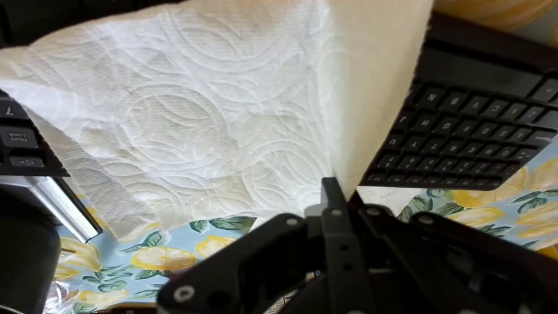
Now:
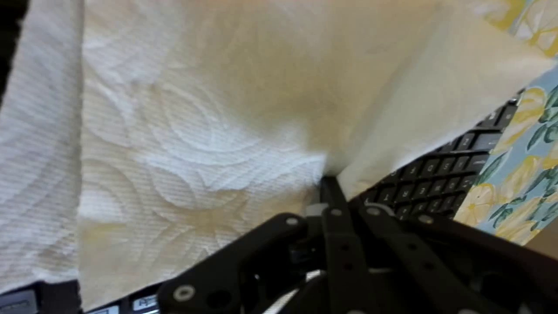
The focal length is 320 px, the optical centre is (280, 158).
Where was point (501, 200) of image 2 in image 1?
[533, 187]
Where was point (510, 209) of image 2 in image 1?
[543, 199]
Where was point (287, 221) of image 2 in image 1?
on the gripper
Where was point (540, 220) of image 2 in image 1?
out of view
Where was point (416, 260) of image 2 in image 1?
on the gripper
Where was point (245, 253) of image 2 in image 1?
on the gripper
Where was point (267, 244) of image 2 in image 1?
on the gripper
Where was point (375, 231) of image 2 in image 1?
on the gripper
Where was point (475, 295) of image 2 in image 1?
on the gripper
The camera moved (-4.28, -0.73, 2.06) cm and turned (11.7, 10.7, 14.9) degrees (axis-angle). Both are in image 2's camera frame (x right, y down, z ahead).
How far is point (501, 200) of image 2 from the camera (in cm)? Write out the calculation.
Same point in image 1: (533, 187)
Lens distortion: small
With the camera's turn undone = (533, 187) rotated by (-11.7, -10.7, -14.9) degrees = (458, 193)
Shift in x = 458 - 501 = -43 px
Pixels from centre = 458 - 280 = 178 px
Depth = (focal length · move right - pixels from centre · move ahead) / shift = (320 · (-4.28) - 178 · 2.06) / (-43) = (-1369.6 - 366.68) / (-43) = -1736.28 / (-43) = 40.4 cm
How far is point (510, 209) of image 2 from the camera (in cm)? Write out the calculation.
Same point in image 1: (543, 199)
Lens distortion: small
With the camera's turn undone = (543, 199) rotated by (-11.7, -10.7, -14.9) degrees = (470, 202)
Shift in x = 470 - 510 = -40 px
Pixels from centre = 470 - 280 = 190 px
Depth = (focal length · move right - pixels from centre · move ahead) / shift = (320 · (-4.28) - 190 · 2.06) / (-40) = (-1369.6 - 391.4) / (-40) = -1761 / (-40) = 44.0 cm
